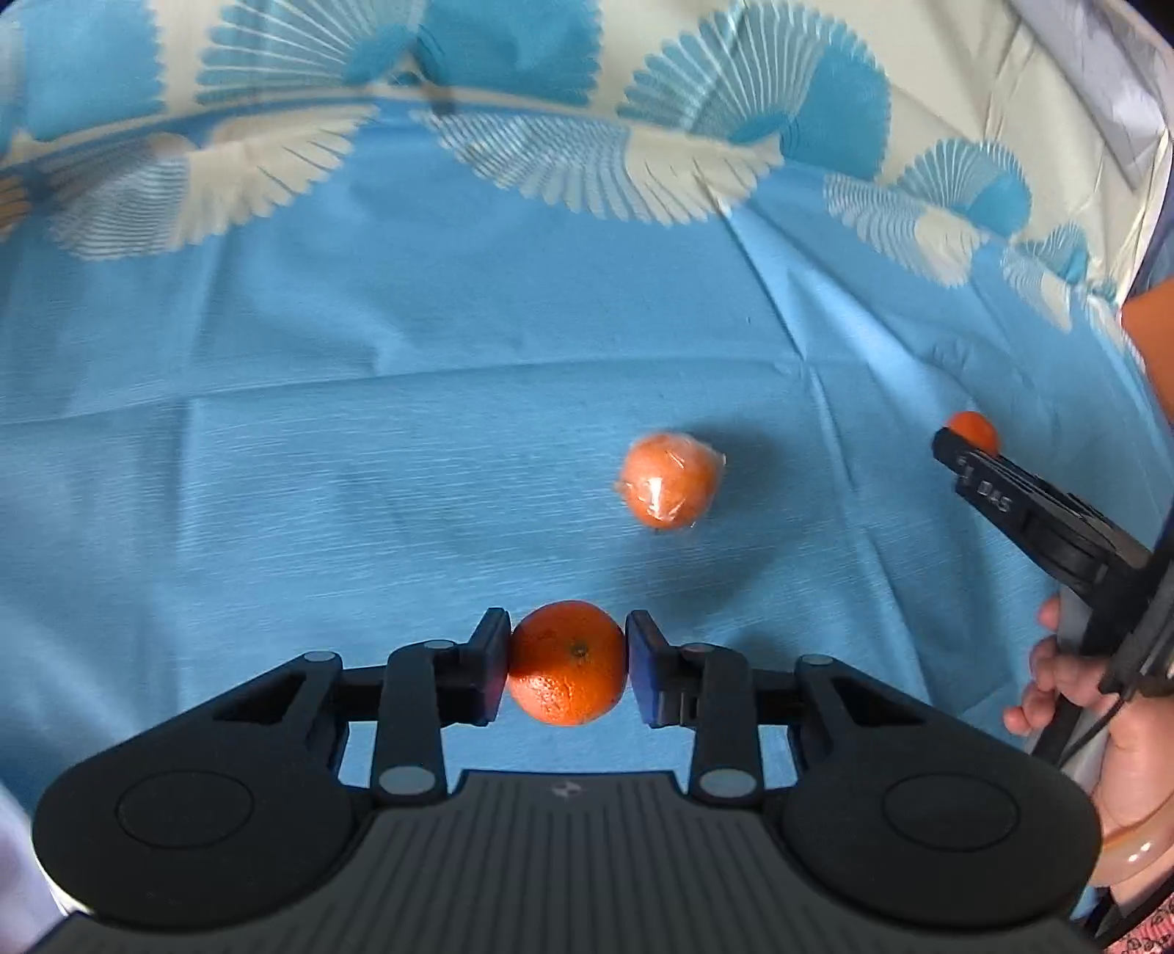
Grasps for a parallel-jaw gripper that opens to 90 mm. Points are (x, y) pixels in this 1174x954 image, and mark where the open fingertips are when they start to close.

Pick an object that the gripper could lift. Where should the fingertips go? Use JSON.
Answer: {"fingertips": [[603, 440], [714, 539]]}

